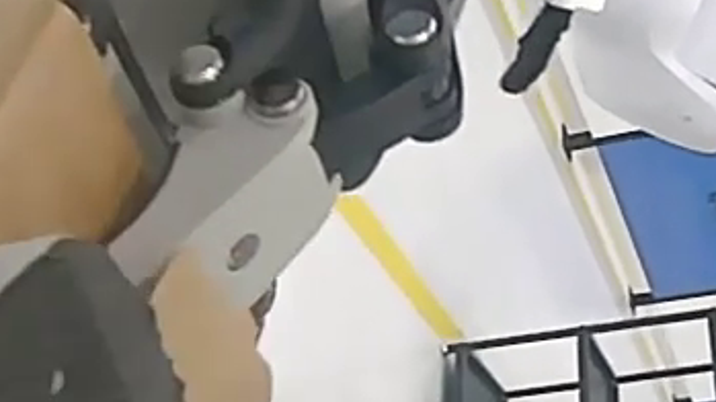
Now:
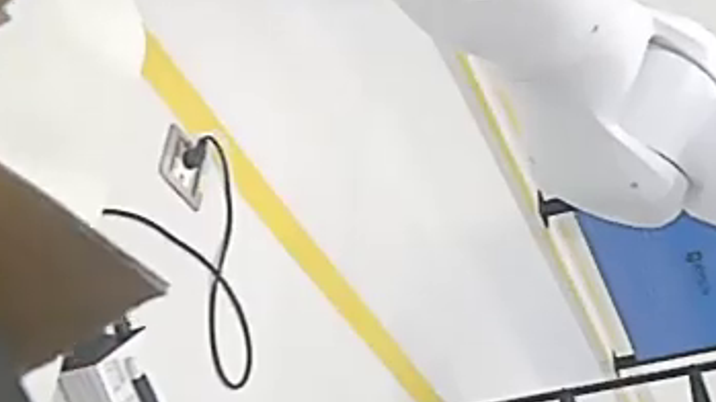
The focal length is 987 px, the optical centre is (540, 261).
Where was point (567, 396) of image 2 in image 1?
[584, 333]
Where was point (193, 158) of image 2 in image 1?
hidden
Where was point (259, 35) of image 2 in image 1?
out of view
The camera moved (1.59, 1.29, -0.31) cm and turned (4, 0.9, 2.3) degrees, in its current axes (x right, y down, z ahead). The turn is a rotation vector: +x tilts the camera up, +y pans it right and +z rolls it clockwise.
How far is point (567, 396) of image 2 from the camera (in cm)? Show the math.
Match in image 1: (584, 333)
Lens distortion: small
Without the rotation = (584, 333) rotated by (-4, -0.9, -2.3) degrees = (573, 401)
Disparity in x = 573 − 567 = 6 px, too small to triangulate
Estimated depth ≈ 262.5 cm
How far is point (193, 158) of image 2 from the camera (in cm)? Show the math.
Match in image 1: hidden, so can't triangulate
Estimated depth ≈ 182.7 cm
